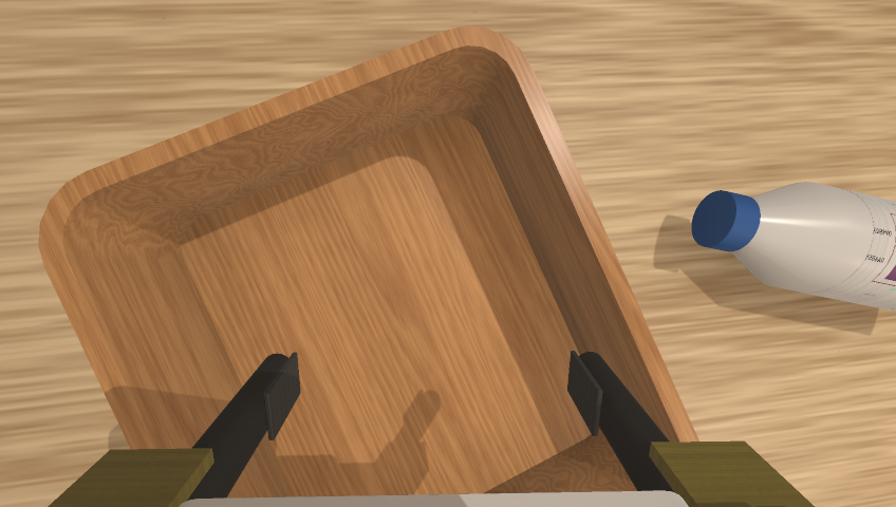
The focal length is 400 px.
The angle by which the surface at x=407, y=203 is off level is 0 deg.
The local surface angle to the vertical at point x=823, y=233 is 61 deg.
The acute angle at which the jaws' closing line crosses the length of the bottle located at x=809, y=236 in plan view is 11 deg.
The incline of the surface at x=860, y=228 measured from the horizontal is 5 deg.
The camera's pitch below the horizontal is 84 deg.
